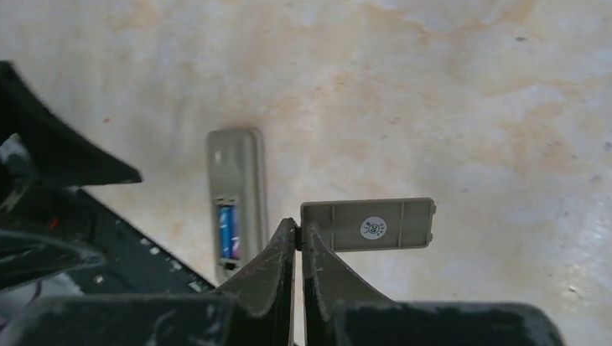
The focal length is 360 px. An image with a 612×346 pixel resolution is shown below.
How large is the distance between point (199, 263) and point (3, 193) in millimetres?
161

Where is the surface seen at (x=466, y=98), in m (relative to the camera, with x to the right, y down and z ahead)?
(0.097, -0.045, 0.216)

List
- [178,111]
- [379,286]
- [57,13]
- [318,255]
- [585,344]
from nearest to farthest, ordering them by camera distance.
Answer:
[318,255]
[585,344]
[379,286]
[178,111]
[57,13]

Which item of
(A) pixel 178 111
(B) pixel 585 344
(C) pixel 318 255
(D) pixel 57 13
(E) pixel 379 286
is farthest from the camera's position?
(D) pixel 57 13

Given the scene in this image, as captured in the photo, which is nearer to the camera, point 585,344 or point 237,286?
point 237,286

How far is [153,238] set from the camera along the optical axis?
373 mm

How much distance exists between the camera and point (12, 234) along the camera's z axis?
0.669 ft

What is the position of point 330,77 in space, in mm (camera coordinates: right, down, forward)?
(18, -68, 259)

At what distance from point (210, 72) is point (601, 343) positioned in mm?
327

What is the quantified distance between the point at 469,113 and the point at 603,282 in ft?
0.382

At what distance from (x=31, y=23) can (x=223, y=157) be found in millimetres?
362

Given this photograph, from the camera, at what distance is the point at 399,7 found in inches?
9.08

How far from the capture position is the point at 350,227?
5.82 inches

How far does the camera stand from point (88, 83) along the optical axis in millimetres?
402

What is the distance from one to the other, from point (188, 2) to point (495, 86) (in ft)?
0.855

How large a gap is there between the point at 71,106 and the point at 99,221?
138mm

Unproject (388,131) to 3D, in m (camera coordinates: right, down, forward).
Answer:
(0.055, -0.028, 0.242)

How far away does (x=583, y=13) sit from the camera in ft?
0.607

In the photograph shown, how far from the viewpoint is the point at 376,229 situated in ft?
0.487

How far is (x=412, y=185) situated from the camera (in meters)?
0.237

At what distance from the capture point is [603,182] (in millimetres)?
187

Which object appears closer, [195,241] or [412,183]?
[412,183]

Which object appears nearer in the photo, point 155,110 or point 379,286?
point 379,286
